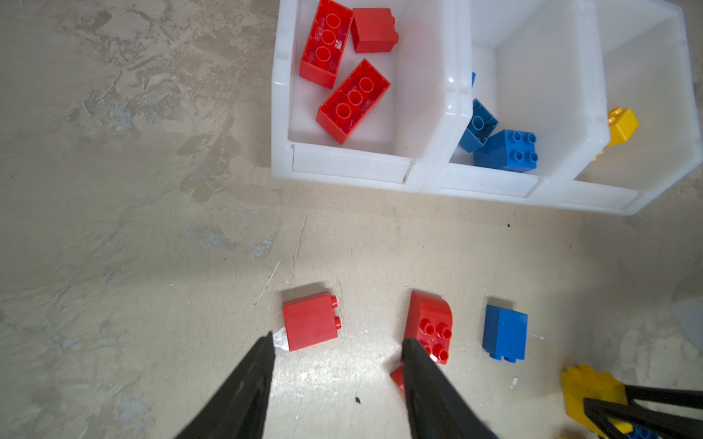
If the wrist camera were remounted upside down, on which side of the blue brick at 506,322 would the gripper show up in its photos, left or right?

right

From the camera's point of view, which way should the gripper move to reach the blue brick at 506,322, left or right?

right

